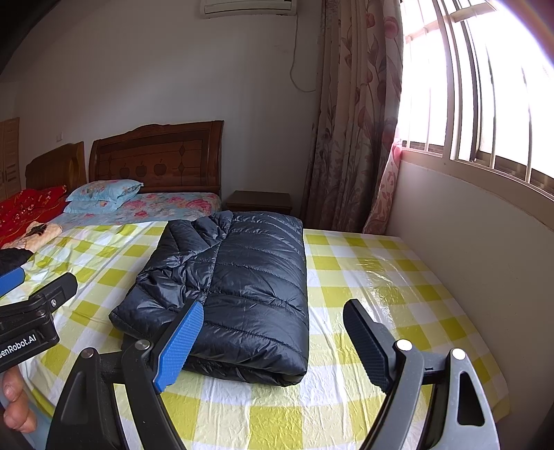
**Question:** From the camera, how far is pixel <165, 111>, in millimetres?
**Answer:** 1311 mm.

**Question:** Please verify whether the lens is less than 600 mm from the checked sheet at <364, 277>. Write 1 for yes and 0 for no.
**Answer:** 1

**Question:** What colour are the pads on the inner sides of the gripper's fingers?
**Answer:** Blue

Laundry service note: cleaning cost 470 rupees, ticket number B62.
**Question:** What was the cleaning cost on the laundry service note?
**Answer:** The cleaning cost was 470 rupees.

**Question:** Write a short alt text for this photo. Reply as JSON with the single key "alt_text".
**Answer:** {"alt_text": "A folded black puffy garment lying on a checked sheet in a bedroom, seen between two gripper fingers"}

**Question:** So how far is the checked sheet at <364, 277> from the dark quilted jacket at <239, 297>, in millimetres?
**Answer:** 289 mm.

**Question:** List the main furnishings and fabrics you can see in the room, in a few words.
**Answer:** Beds, checked sheet, puffy garment, pillow, curtain, window

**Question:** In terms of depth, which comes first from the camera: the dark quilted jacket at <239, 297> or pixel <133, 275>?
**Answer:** The dark quilted jacket at <239, 297>.

